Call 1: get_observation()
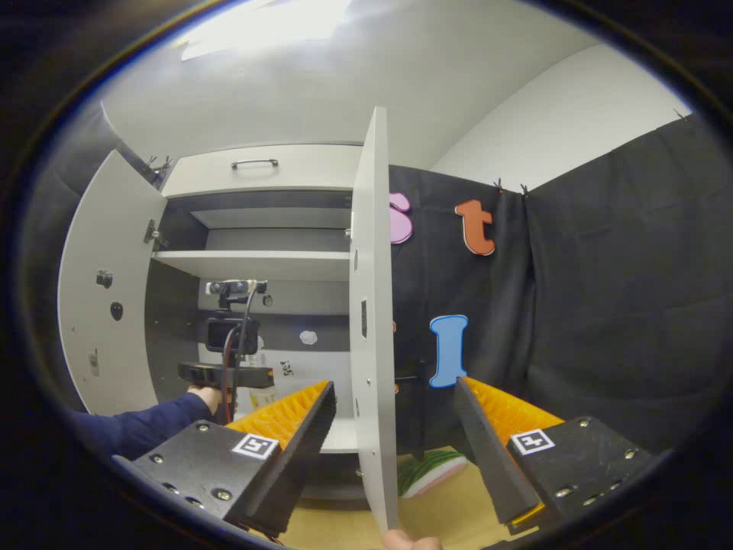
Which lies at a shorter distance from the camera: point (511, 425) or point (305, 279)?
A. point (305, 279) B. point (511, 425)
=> B
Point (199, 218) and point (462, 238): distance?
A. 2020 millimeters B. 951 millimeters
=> B
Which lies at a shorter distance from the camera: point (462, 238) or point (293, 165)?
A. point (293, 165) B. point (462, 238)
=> A
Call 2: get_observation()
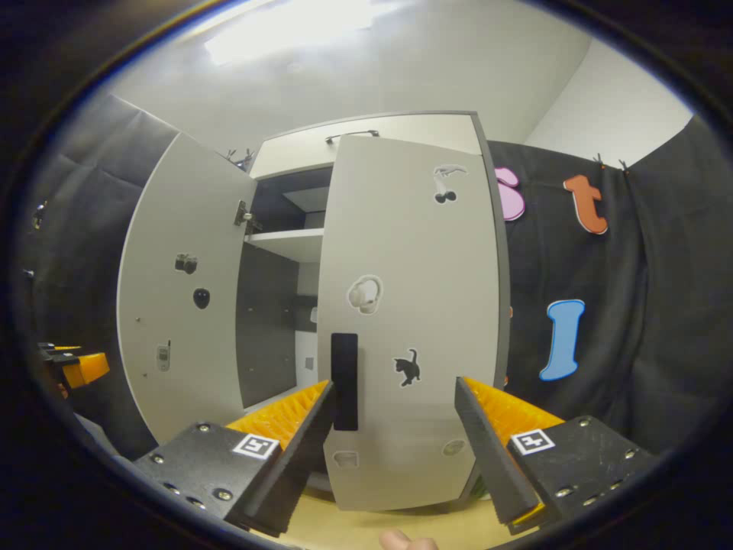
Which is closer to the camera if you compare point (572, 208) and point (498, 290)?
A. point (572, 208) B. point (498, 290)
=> B
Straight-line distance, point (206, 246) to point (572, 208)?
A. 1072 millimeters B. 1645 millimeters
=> A
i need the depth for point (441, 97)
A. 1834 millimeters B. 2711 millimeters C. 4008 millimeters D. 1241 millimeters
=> D
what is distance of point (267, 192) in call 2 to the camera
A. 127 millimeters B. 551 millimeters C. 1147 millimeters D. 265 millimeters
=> B
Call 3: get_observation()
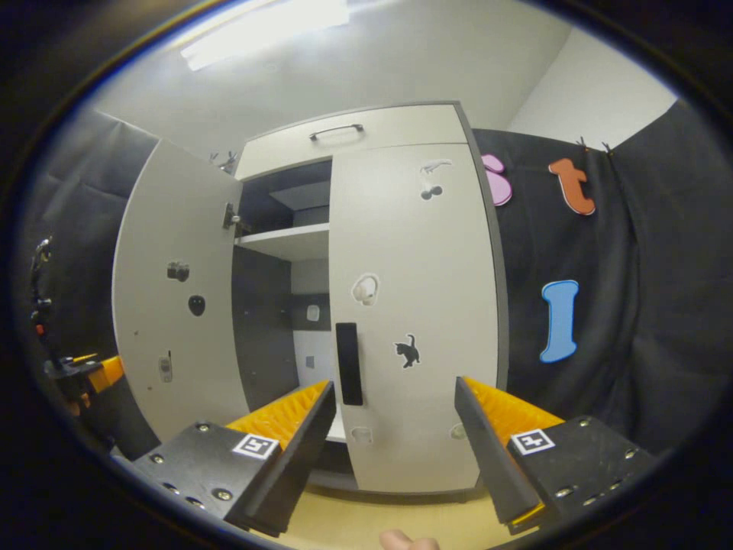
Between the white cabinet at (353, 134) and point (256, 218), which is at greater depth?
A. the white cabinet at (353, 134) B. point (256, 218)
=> B
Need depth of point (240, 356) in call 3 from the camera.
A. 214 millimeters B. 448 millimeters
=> B
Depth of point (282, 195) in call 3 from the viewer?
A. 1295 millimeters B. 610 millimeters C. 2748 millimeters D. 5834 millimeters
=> B
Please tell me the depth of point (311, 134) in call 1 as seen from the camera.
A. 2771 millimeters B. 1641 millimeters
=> B
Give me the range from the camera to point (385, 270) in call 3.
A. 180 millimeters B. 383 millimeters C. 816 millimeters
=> B
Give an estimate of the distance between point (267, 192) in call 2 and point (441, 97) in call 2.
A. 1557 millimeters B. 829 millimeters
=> A
